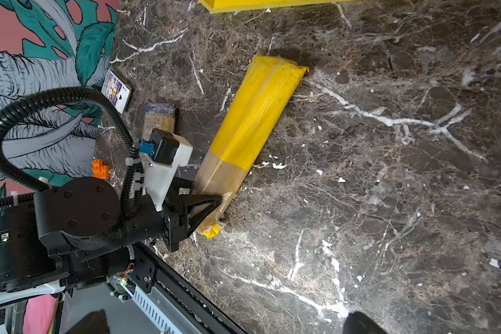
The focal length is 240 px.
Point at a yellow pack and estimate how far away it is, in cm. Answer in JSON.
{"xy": [257, 117], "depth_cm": 32.3}
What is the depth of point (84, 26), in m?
0.614
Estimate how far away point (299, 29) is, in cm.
33.0
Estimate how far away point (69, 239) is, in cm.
21.9
